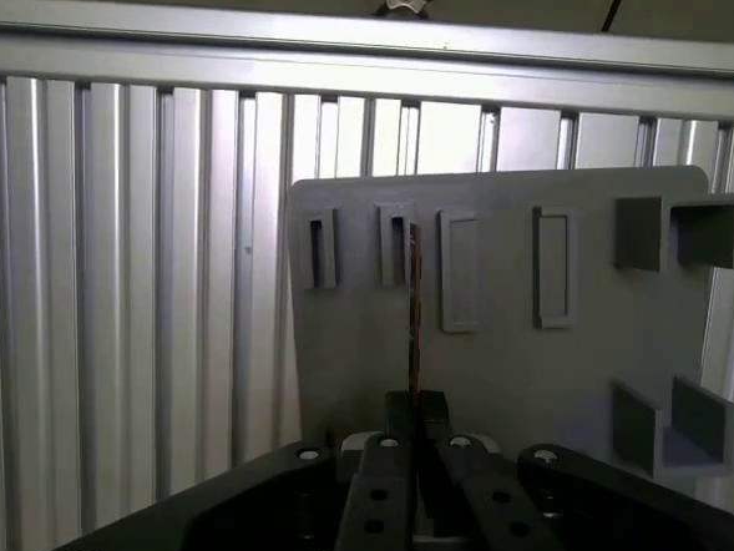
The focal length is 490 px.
Query: Taking depth into account, what's the distance between the spot at pixel (408, 59) and the spot at pixel (533, 460)?
1) 8 in
2) 4 in
3) 16 in
Result: 1)
Query: Range to the spot at pixel (150, 479)?
1) 10 in
2) 17 in
Result: 1)
Query: What distance separates the spot at pixel (30, 454) from the camera?
1) 10 in
2) 17 in
Result: 1)
Query: Let me know whether the spot at pixel (533, 460) is farther from the camera than 2 in.
1) No
2) Yes
Result: 2)
Query: What's the camera depth reading for the spot at pixel (26, 506)?
1) 22 in
2) 5 in
3) 46 in
4) 10 in
Result: 4)
Query: How far do you reckon the spot at pixel (150, 479) is from the spot at pixel (26, 506) (inches)? Round it.
Result: 3 in
Query: What's the range from the camera to the spot at pixel (677, 443)?
1) 15 in
2) 6 in
3) 9 in
Result: 3)
Query: What's the depth to the spot at pixel (408, 59)?
1) 18 in
2) 9 in
Result: 2)
